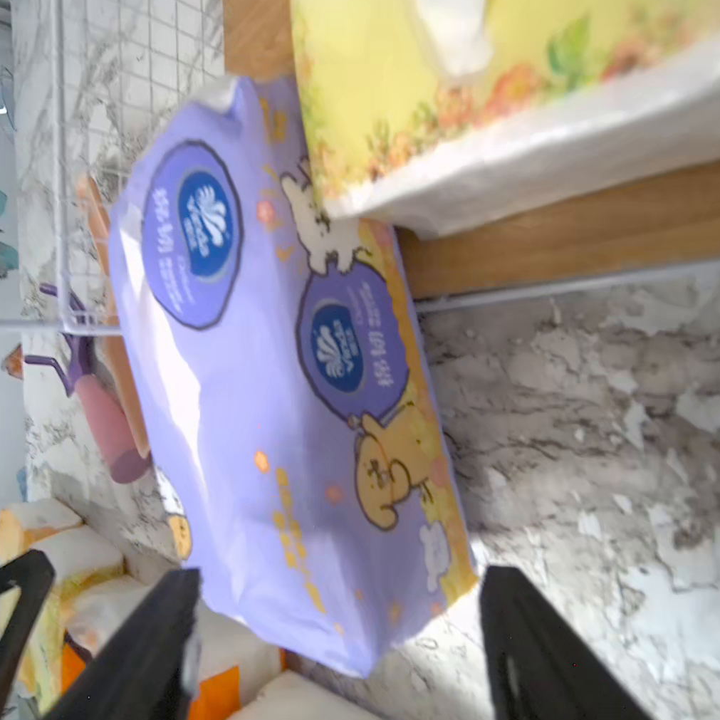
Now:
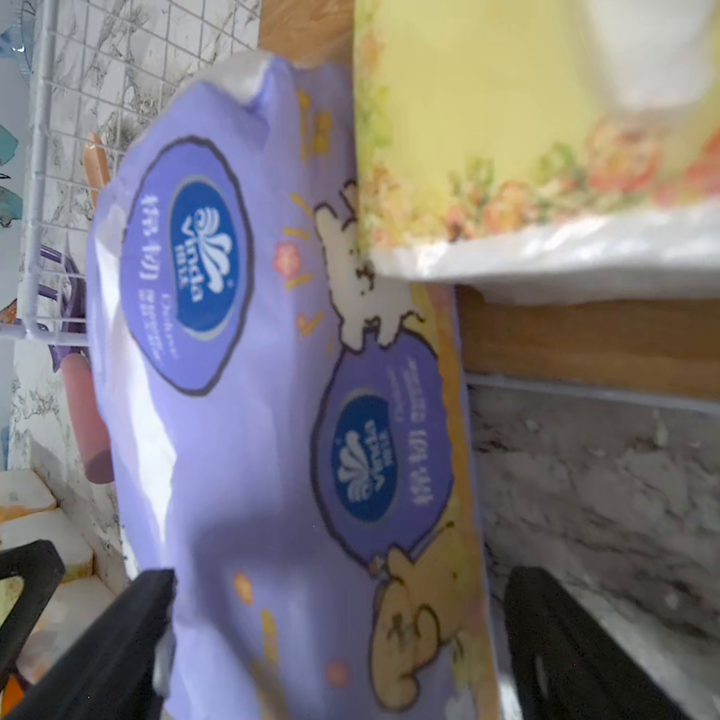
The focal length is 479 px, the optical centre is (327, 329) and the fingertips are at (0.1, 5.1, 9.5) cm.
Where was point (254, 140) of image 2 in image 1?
[233, 134]
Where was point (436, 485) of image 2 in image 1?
[395, 373]
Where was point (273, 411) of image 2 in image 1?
[267, 315]
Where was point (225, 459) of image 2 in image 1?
[237, 368]
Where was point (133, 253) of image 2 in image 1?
[151, 235]
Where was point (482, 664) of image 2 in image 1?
[449, 509]
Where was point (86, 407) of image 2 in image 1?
[105, 418]
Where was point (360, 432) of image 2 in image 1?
[330, 328]
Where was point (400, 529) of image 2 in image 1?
[370, 402]
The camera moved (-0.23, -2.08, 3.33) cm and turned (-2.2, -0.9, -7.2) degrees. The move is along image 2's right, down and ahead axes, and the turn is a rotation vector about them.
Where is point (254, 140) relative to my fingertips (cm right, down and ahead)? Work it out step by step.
Match in image 1: (233, 134)
Lens distortion: small, but non-square pixels can throw off triangulation
Depth by eye: about 8.2 cm
Right of the camera: about -1.3 cm
Down from the camera: about -3.0 cm
Offset = (right, down, depth) - fingertips = (-1.3, -3.0, 8.2) - (0.1, 5.1, 9.5) = (-1.4, -8.1, -1.3) cm
Between the fingers? no
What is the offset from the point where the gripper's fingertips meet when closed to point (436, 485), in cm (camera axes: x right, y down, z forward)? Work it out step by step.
Match in image 1: (395, 373)
Lens distortion: small
Corrected for the turn = (395, 373) rotated by (2.2, 0.9, 7.2) degrees = (398, 363)
Shift in y = 363 - 485 = -122 px
Pixels from centre = 363 - 329 = 34 px
Depth = (focal length * move down - pixels from centre * move ahead) / shift = (479 * (-2.08) - 34 * 3.33) / (-122) = (-996.32 - 113.22) / (-122) = -1109.54 / (-122) = 9.1 cm
Right of the camera: about 2.1 cm
Down from the camera: about 2.8 cm
Offset = (right, down, depth) - fingertips = (2.1, 2.8, 9.1) - (0.1, 5.1, 9.5) = (2.0, -2.3, -0.4) cm
Between the fingers? no
